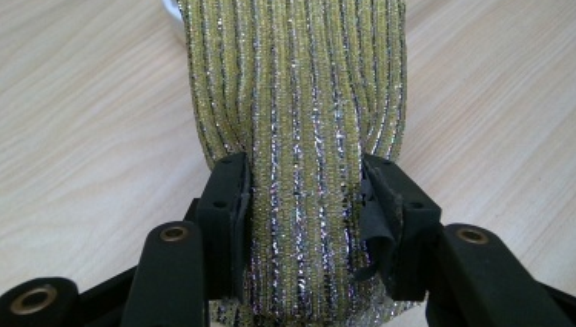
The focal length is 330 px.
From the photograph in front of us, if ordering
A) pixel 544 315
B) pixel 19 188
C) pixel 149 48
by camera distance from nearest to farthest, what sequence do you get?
pixel 544 315 < pixel 19 188 < pixel 149 48

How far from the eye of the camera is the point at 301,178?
0.092m

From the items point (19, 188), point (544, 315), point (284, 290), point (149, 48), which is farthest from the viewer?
point (149, 48)

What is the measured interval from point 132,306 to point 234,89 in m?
0.073

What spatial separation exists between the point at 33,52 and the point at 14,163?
77 mm

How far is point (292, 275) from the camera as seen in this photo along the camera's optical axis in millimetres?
87

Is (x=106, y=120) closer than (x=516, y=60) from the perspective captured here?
Yes

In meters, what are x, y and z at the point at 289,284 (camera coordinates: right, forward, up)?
(0.000, 0.087, -0.032)

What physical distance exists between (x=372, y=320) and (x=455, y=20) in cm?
21.4

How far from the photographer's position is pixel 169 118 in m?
0.193

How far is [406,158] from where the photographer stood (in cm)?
18.8

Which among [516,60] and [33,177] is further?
[516,60]

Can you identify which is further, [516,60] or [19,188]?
[516,60]

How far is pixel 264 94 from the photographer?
99 millimetres

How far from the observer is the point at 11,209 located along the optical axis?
0.561ft

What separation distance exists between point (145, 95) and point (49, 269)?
10.6cm

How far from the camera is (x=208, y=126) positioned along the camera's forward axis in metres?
0.112

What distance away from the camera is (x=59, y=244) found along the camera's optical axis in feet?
0.543

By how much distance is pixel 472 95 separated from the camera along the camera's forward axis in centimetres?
20.5

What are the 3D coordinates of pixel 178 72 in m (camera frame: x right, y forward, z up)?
(-0.068, 0.205, 0.056)

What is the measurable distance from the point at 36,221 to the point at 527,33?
31.9 cm

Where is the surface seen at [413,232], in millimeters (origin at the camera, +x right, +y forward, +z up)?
(28, 75, -15)

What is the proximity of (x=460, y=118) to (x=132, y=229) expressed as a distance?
0.193 m
